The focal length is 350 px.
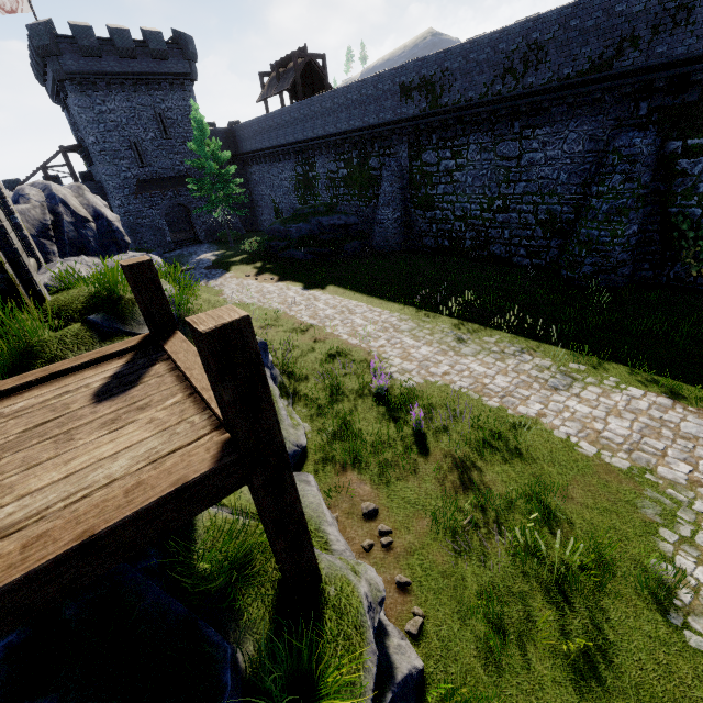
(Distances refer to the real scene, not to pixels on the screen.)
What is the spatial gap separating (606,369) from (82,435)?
11.5m

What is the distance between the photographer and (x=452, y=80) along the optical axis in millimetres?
17906

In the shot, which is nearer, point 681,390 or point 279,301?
point 681,390

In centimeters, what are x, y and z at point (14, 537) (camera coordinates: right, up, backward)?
(-224, -124, -234)

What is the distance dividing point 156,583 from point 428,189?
2336 centimetres

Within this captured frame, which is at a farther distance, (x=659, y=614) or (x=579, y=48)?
(x=579, y=48)

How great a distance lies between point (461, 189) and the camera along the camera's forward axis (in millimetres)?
20312

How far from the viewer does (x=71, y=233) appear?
38.0 ft

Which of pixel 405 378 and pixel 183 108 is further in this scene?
pixel 183 108

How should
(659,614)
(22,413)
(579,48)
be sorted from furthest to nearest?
(579,48), (659,614), (22,413)

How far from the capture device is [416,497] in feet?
22.3

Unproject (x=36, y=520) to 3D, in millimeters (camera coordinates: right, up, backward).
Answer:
(-2189, -1173, -2445)

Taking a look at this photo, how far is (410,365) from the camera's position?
11008 mm

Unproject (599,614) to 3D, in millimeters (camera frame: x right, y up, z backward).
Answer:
(3411, -3622, -4840)

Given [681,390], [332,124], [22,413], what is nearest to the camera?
[22,413]

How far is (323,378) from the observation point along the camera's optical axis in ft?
35.5

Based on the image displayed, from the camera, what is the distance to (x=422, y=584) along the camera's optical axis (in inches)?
213

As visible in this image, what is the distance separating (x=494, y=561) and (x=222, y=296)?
18058 mm

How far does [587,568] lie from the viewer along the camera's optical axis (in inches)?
211

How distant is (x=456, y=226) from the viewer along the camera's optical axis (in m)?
21.5

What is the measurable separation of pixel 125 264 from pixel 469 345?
10.1 m

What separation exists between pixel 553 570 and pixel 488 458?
2313 mm

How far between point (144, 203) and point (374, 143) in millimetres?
22876
